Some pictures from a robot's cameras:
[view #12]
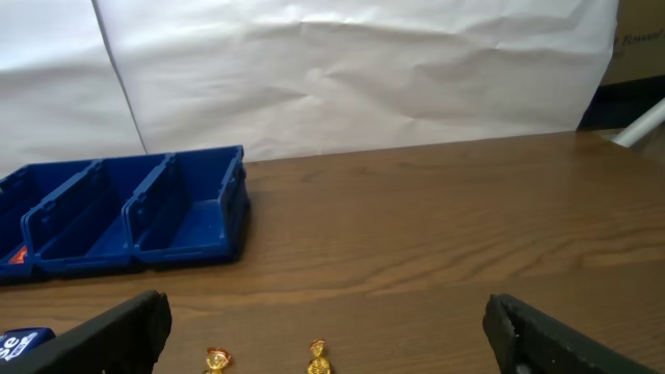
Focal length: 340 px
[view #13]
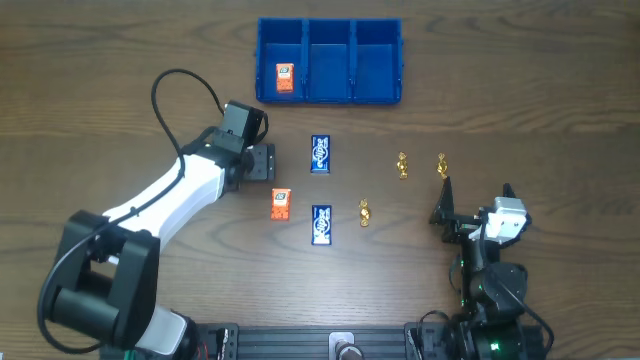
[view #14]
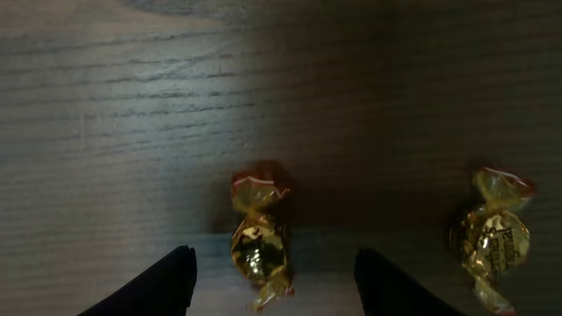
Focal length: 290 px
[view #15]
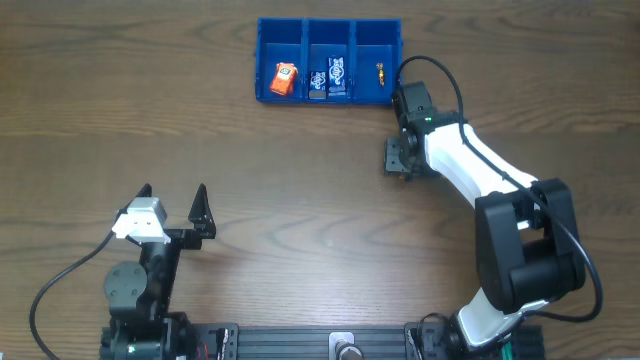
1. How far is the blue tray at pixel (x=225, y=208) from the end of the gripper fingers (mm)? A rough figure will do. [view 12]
About 279 millimeters.
